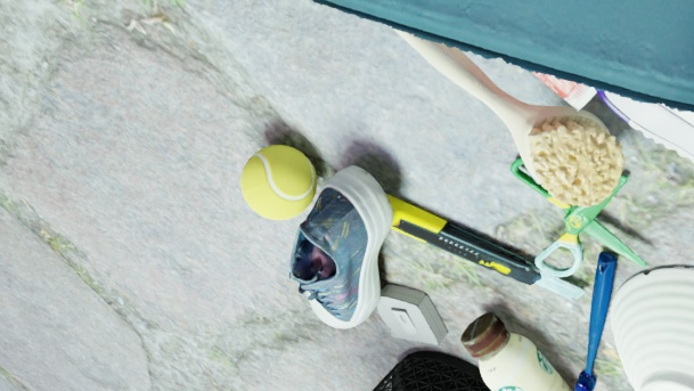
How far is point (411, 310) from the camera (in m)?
0.990
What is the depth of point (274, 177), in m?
0.878
